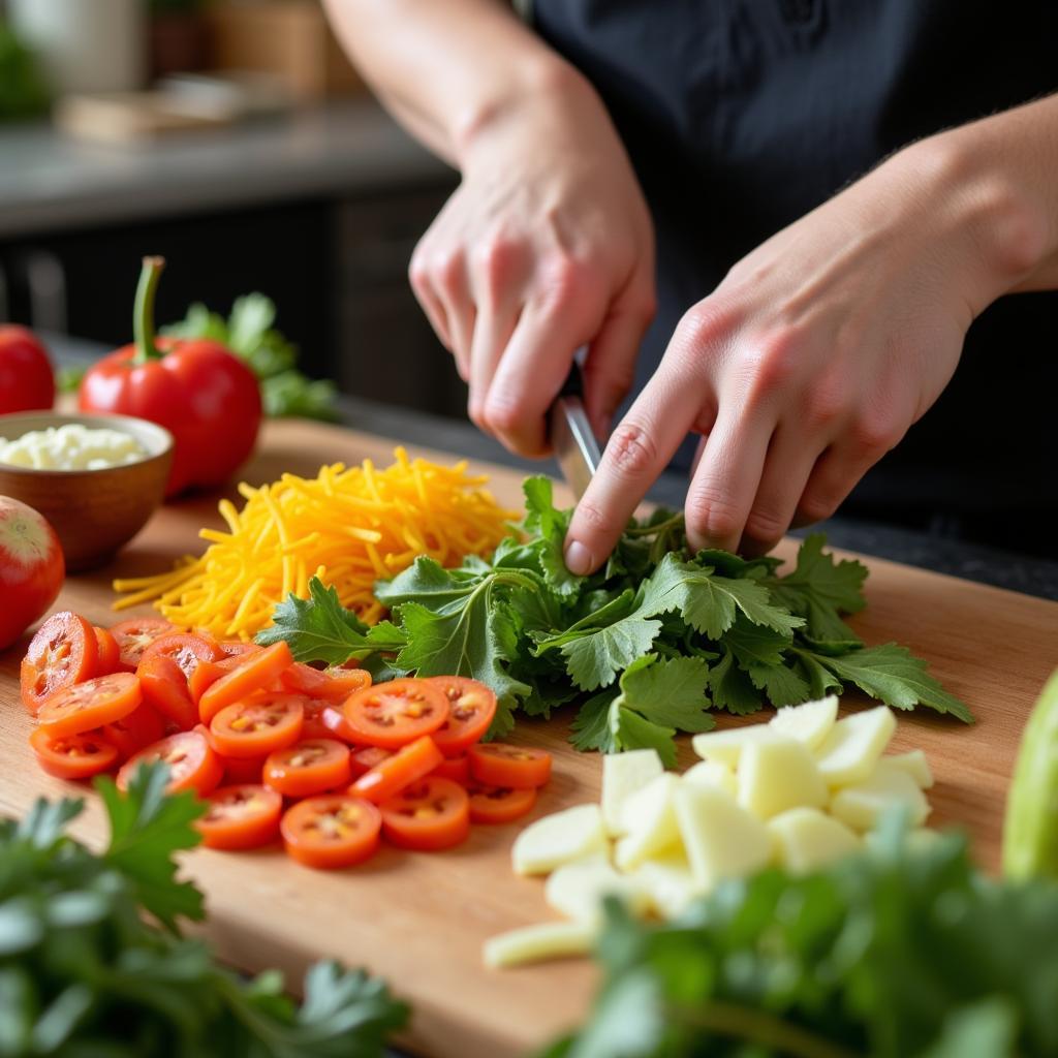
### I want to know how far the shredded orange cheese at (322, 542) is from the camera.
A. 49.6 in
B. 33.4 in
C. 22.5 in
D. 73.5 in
B. 33.4 in

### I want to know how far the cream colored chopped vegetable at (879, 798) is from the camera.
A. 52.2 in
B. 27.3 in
B. 27.3 in

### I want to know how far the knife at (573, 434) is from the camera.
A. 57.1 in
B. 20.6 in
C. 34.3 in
C. 34.3 in

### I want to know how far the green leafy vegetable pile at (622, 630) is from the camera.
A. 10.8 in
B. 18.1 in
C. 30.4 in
C. 30.4 in

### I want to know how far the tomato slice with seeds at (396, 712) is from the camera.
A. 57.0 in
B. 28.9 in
B. 28.9 in

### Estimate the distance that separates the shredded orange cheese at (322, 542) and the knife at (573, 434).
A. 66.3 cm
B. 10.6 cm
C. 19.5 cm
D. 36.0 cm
B. 10.6 cm

